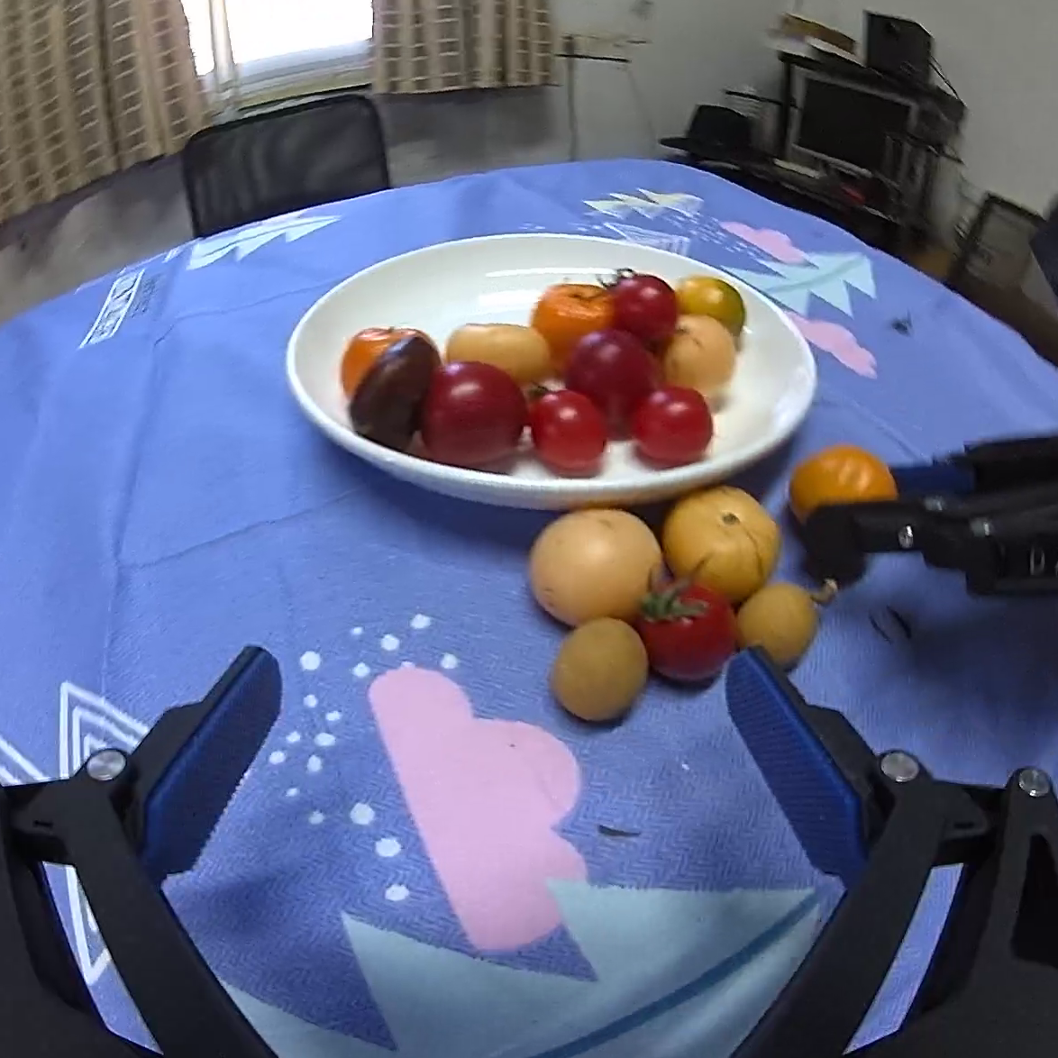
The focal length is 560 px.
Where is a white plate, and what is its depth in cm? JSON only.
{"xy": [489, 278], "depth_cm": 33.8}
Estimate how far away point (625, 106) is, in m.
1.313
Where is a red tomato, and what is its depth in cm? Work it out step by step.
Location: (570, 429)
Edge pixels: (532, 433), (606, 433)
Size in the image = 606 - 532 = 74 px
Actual size ~ 2.8 cm
Depth = focal length * actual size / size in the image = 560 * 2.8 / 74 = 21.2 cm
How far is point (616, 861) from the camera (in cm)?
11.7
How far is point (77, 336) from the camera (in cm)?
36.3
